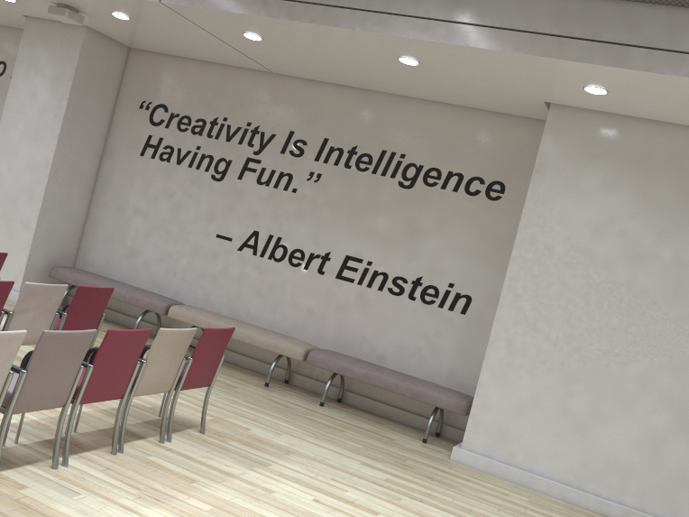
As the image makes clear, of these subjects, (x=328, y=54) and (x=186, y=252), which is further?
(x=186, y=252)

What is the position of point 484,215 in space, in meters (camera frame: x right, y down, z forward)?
(1.50, -0.47, 8.58)

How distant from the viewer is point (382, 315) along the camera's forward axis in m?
8.94

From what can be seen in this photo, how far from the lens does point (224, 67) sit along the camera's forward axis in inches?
392

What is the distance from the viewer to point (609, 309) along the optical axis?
723 cm

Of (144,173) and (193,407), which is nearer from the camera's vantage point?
(193,407)

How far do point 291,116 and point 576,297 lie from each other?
4.08 meters

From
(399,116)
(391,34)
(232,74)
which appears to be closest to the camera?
(391,34)

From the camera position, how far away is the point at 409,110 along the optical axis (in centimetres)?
899

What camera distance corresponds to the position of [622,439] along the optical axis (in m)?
7.11

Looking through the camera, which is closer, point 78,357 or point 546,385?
point 78,357

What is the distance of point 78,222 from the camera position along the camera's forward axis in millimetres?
10485

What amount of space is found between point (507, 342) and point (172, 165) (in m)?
4.94

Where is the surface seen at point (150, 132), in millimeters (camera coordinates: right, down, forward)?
(-2516, -1635, 10306)

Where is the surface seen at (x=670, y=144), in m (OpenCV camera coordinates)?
(2.90, -1.01, 7.13)

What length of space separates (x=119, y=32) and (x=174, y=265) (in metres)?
2.90

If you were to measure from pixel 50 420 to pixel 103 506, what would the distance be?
58.2 inches

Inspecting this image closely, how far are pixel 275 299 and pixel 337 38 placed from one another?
11.4 ft

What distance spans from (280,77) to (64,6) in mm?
2549

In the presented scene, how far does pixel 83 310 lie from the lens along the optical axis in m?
6.54

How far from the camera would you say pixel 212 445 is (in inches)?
242

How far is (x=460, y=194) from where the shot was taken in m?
8.70

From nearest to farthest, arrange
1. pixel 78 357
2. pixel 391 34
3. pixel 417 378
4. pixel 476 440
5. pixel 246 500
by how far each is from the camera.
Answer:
pixel 78 357 < pixel 246 500 < pixel 391 34 < pixel 476 440 < pixel 417 378
